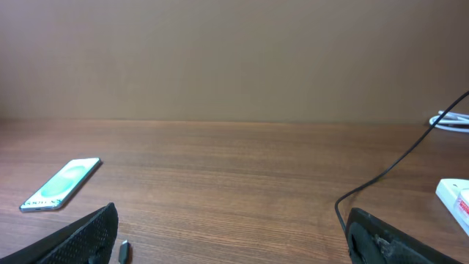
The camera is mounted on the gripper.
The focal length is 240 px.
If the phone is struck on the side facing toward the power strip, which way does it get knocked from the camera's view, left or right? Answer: Left
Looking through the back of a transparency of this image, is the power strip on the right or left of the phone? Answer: Left
